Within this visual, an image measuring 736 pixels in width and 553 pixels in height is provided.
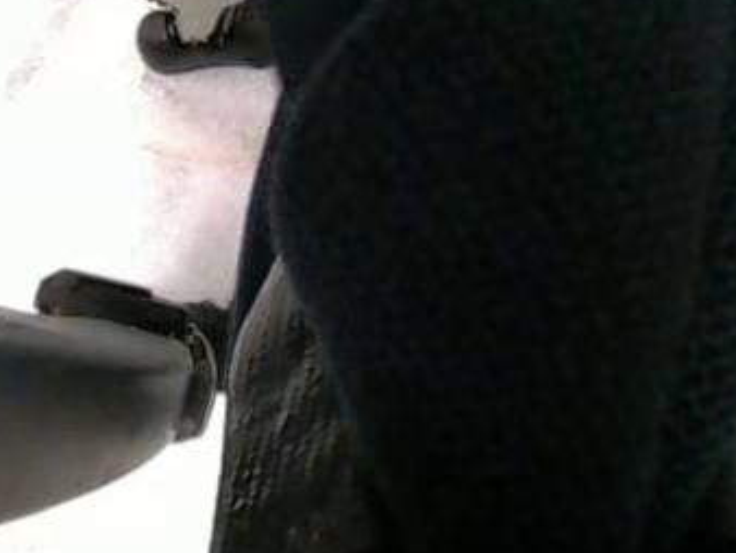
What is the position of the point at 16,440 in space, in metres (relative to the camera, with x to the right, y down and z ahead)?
(-0.113, 0.052, 0.287)

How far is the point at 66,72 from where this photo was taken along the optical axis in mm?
757

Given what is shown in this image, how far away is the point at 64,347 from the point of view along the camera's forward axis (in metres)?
0.33

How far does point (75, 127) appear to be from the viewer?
754mm

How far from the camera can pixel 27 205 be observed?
0.76 meters

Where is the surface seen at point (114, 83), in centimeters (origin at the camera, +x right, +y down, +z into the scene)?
(-22.2, -16.9, 75.2)

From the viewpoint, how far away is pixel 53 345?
0.32 metres

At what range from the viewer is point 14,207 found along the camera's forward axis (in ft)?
2.48

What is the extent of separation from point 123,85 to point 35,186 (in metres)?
0.12

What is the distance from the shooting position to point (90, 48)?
75.6 cm

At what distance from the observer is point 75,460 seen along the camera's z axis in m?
0.33

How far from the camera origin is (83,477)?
33.8cm

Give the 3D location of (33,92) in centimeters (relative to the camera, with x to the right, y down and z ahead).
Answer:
(-29.5, -16.3, 76.0)
